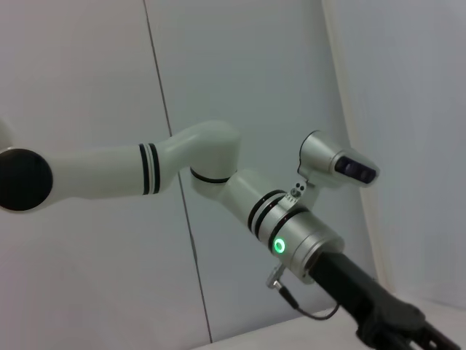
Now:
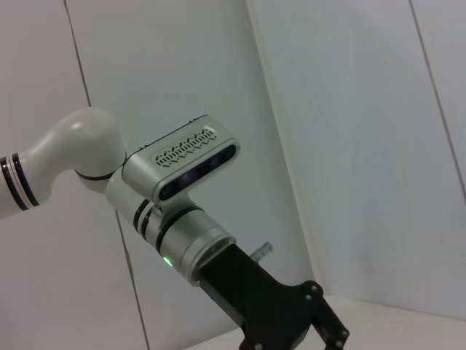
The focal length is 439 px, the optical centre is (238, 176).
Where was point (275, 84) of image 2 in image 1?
[344, 75]
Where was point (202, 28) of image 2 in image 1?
[271, 18]
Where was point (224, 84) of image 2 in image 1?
[292, 75]
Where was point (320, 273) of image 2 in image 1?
[383, 270]
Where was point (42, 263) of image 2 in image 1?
[115, 244]
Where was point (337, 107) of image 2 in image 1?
[411, 100]
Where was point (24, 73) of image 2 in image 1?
[103, 64]
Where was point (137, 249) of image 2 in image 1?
[201, 236]
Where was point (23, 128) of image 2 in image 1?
[101, 117]
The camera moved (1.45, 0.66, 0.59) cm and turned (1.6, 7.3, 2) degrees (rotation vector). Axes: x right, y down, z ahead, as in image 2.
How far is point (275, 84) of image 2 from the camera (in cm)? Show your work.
In image 1: (344, 75)
Lens distortion: small
Corrected for the turn = (344, 75) rotated by (-1.6, -7.3, -2) degrees = (283, 87)
Parallax in x = 283 - 275 = 8 px, too small to triangulate
Depth ≈ 87.4 cm
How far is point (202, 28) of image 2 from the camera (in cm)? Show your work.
In image 1: (271, 18)
Lens distortion: small
Corrected for the turn = (271, 18) rotated by (-1.6, -7.3, -2) degrees = (210, 32)
Parallax in x = 210 - 202 = 8 px, too small to triangulate
Depth ≈ 84.2 cm
